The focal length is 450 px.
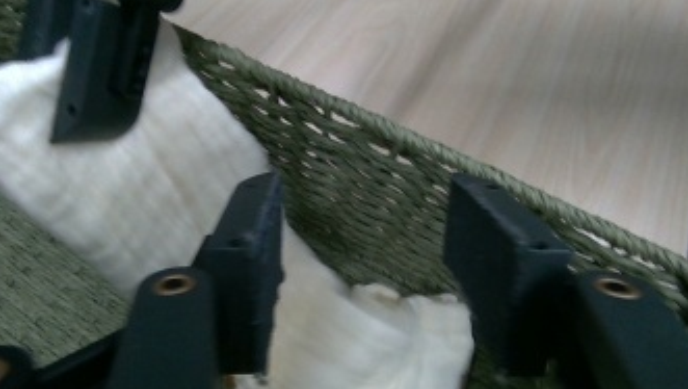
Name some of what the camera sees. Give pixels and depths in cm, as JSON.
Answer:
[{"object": "cloth", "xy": [146, 192], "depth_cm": 14.3}]

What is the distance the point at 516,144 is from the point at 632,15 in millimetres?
184

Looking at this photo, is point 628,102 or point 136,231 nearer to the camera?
point 136,231

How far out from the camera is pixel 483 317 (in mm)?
86

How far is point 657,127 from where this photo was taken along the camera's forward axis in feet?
1.08

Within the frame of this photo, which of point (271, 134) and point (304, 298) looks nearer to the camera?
point (271, 134)

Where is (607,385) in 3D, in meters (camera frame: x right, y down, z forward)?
(0.032, 0.024, 0.057)

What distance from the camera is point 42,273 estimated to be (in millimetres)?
242

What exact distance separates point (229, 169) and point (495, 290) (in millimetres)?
116

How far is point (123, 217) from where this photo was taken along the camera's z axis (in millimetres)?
139

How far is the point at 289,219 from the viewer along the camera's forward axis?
0.854 feet

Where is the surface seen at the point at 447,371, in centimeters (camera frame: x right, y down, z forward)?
(5.0, 8.5, 22.3)

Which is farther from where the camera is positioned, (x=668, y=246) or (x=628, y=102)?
(x=628, y=102)

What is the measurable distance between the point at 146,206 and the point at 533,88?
0.29 meters

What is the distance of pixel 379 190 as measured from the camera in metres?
0.20

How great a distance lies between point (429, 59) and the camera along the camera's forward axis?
34.0 cm

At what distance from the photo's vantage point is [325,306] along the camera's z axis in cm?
22.0

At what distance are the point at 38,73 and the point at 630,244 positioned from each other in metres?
0.18
